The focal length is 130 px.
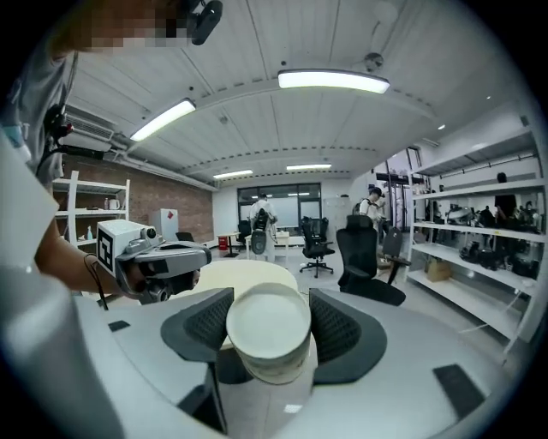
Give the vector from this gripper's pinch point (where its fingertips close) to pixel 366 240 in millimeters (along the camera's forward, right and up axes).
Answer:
(1079, 1024, -120)

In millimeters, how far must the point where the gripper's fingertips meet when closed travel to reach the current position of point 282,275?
898

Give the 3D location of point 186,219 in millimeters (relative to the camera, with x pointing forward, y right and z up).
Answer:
(3848, -2784, 173)

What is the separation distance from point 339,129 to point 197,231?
5148mm

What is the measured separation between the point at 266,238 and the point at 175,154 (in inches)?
119.48

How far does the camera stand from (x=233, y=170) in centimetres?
412.5

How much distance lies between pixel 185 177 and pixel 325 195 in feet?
16.335

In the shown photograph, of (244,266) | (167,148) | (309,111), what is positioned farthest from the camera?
(167,148)

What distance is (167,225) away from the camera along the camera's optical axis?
255.6 cm

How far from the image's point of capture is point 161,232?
2.403 m

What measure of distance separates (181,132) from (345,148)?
382.3cm

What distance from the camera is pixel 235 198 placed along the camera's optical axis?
527.6cm

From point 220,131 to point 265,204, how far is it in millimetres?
1700

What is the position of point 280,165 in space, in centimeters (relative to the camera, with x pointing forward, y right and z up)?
(405.7, 33.5, 196.4)

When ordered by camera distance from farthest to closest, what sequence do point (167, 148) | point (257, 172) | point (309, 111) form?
point (257, 172)
point (167, 148)
point (309, 111)

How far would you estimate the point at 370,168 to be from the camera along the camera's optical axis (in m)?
3.459

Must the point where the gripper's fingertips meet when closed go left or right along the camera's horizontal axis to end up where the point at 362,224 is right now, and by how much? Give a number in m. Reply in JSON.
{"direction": "right", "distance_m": 0.988}

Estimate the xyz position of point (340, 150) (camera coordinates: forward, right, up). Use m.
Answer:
(2.932, 1.870, 1.969)

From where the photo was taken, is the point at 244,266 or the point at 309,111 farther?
the point at 309,111

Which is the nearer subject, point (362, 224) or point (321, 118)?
point (362, 224)

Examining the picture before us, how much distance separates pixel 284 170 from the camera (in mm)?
4520

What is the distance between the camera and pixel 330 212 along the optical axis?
444.1cm

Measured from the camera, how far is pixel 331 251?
7.650 ft

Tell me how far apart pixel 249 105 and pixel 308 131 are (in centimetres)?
131.7

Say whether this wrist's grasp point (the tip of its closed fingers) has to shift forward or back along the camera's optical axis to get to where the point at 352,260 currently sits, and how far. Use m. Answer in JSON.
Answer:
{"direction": "forward", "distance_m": 1.054}

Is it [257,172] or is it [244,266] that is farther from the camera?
[257,172]

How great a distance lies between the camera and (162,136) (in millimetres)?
1787
